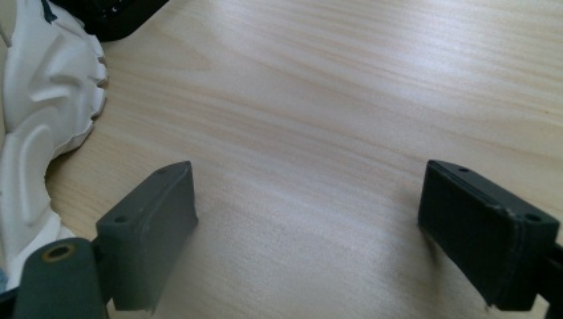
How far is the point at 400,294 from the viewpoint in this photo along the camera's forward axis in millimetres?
92

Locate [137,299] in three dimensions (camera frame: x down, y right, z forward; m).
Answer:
(0.031, -0.031, 0.062)

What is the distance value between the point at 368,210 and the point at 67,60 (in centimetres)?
12.9

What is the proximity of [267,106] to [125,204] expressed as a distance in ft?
0.249

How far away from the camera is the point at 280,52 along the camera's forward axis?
0.144 m

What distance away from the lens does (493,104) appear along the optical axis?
0.414 feet

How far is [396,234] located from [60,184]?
12.8 centimetres

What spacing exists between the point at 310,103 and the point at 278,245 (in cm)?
6.3

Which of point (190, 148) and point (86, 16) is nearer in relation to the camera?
point (190, 148)

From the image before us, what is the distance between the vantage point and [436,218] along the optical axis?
0.269 ft

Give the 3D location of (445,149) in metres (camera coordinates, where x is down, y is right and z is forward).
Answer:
(-0.004, 0.067, 0.116)

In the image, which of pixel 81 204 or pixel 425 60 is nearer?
pixel 81 204

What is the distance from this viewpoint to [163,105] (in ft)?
0.425

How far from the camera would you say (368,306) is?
0.296 feet

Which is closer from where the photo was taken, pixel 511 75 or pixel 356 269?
pixel 356 269

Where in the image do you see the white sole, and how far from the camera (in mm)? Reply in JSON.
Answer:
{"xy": [39, 125], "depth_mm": 97}

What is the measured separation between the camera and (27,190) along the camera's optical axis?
86mm

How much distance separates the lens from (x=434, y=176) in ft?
0.269
